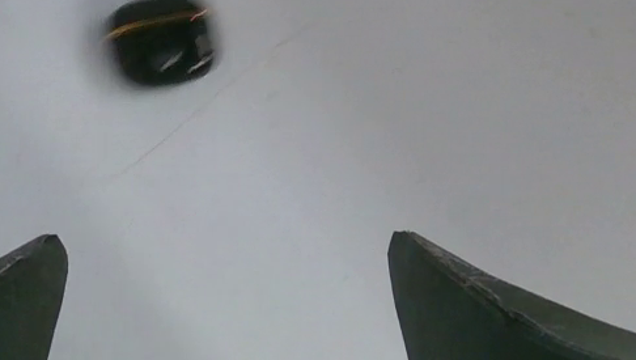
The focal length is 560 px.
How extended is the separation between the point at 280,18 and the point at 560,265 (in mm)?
201

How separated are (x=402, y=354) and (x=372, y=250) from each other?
0.190ft

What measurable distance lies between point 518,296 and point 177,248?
214mm

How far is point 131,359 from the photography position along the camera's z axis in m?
0.285

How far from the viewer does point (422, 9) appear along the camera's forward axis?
31.0cm

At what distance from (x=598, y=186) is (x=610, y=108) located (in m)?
0.043

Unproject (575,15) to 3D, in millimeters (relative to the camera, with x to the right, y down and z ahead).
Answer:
(137, -89, 326)

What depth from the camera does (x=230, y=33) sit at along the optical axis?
0.291m

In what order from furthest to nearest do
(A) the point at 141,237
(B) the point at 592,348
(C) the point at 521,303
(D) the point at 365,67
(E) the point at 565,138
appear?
(E) the point at 565,138
(D) the point at 365,67
(A) the point at 141,237
(C) the point at 521,303
(B) the point at 592,348

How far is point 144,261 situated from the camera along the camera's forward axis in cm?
28.5

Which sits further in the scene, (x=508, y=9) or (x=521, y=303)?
(x=508, y=9)

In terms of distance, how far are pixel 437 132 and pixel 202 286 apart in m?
0.149

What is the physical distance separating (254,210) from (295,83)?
0.070 m

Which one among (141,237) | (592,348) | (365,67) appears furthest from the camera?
(365,67)

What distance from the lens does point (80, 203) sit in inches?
10.94

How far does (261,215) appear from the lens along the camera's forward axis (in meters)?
0.296

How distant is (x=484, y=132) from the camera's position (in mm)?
317

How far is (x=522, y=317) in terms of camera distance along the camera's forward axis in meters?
0.092

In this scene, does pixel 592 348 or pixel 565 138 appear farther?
pixel 565 138

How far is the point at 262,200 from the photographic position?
0.296 m

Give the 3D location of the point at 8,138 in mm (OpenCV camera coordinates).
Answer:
(-160, -22, 270)

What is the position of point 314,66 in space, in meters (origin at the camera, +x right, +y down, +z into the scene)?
(-0.003, -0.060, 0.299)
